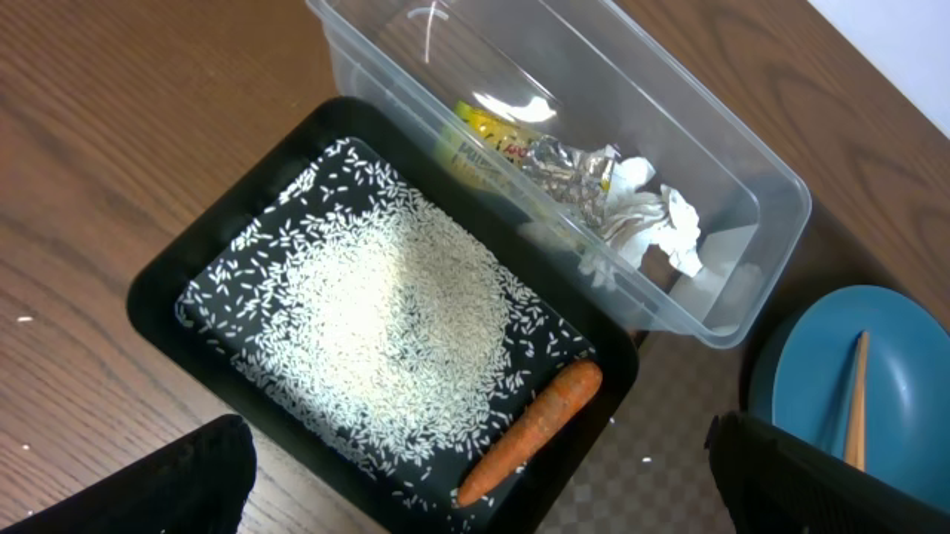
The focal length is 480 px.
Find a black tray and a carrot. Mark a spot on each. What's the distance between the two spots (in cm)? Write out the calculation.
Black tray: at (345, 119), depth ≈ 32.2 cm
Carrot: at (566, 395), depth ≈ 32.1 cm
Difference across the image ≈ 23.6 cm
Depth difference = 32.2 - 32.1 = 0.1 cm
Straight-line distance = sqrt(difference across the image^2 + depth difference^2) = sqrt(23.6^2 + 0.1^2) = 23.6 cm
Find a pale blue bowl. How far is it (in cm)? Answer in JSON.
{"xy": [803, 376], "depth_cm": 39.5}
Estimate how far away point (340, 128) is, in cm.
32.6
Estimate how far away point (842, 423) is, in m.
0.399
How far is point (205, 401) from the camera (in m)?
0.293
